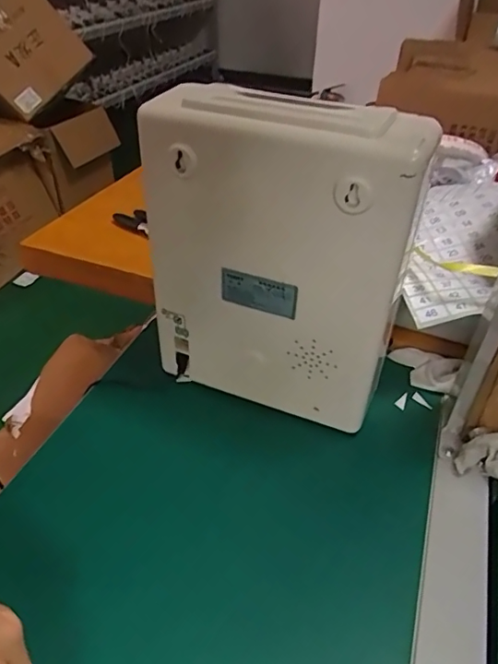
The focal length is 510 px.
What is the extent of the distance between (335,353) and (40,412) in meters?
1.045

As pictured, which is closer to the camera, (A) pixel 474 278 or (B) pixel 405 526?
(B) pixel 405 526

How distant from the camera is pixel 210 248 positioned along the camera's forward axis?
1.200 ft

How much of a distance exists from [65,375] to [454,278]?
1.115 meters

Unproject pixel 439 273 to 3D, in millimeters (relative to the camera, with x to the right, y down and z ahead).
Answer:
(163, -50, 442)

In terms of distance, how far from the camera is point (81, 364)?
1365mm

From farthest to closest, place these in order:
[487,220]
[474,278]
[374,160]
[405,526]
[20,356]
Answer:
1. [20,356]
2. [487,220]
3. [474,278]
4. [405,526]
5. [374,160]

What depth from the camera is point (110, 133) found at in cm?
221.7

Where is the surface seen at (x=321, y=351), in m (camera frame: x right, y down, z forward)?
(0.054, 0.015, 0.385)

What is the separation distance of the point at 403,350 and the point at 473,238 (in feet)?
0.400

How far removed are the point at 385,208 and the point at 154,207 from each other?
0.528 feet

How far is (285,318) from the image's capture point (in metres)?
0.377

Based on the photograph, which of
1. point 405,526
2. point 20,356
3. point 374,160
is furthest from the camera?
point 20,356

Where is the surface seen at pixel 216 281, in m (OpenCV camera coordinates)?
(-0.024, -0.037, 0.383)

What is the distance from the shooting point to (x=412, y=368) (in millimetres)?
490

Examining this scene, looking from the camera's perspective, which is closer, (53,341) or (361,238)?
(361,238)

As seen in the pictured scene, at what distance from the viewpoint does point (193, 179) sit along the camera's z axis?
0.338 metres

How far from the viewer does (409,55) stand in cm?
179.1

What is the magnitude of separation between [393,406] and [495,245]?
0.175m

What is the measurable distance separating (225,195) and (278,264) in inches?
2.34

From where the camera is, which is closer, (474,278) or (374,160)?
(374,160)

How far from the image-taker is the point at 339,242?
332 millimetres

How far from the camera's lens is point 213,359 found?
44.0 centimetres
